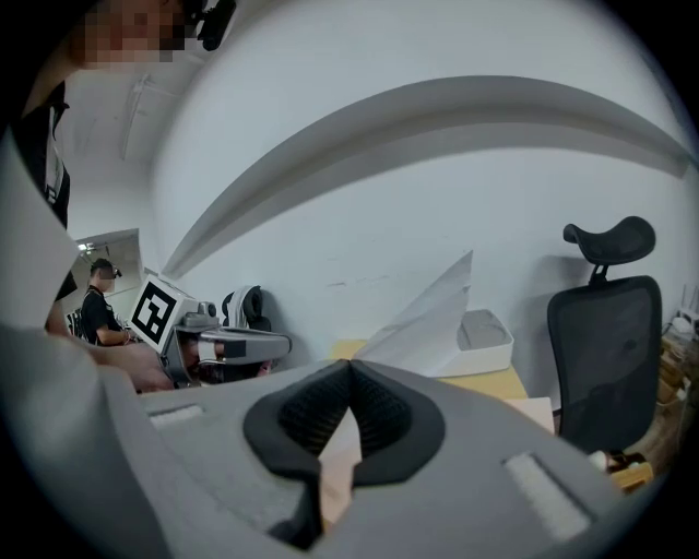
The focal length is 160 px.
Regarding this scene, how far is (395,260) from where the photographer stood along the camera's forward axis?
1.814 ft

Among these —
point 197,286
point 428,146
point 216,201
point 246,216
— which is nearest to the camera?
point 428,146

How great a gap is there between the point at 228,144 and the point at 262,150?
266 mm

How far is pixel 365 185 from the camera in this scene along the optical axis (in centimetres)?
52.3

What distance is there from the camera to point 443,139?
0.394 meters

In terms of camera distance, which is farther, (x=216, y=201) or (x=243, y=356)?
(x=216, y=201)

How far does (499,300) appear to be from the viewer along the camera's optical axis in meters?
0.451

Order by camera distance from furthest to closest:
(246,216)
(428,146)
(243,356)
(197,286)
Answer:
(197,286)
(246,216)
(428,146)
(243,356)

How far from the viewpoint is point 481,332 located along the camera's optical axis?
37.5 cm

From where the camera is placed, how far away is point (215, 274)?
3.317 feet

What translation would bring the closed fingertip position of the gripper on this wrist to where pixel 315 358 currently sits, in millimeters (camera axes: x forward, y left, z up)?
(713, 180, -374)

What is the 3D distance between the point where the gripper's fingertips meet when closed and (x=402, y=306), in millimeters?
519

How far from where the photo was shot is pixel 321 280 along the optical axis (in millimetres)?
681

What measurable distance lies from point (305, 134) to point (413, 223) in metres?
0.447

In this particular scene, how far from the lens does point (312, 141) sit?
453mm

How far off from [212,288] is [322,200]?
3.817 feet

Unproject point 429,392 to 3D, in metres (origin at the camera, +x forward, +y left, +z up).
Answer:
(0.063, -0.037, -0.053)

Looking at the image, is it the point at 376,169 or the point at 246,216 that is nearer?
the point at 376,169

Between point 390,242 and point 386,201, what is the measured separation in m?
0.141

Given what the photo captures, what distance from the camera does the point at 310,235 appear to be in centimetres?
64.6

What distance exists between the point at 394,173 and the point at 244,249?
83.0 cm

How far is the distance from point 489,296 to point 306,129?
0.792 metres

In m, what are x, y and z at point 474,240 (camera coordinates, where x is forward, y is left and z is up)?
(0.445, -0.394, 0.120)

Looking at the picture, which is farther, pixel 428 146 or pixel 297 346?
pixel 297 346

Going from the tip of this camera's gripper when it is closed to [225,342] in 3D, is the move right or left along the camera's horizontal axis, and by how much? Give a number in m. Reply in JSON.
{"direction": "left", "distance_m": 0.132}

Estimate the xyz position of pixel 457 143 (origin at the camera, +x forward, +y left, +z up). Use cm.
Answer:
(38.3, -34.0, 43.1)

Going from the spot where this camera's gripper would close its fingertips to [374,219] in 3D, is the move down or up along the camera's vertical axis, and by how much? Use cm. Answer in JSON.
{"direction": "up", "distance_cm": 25.4}
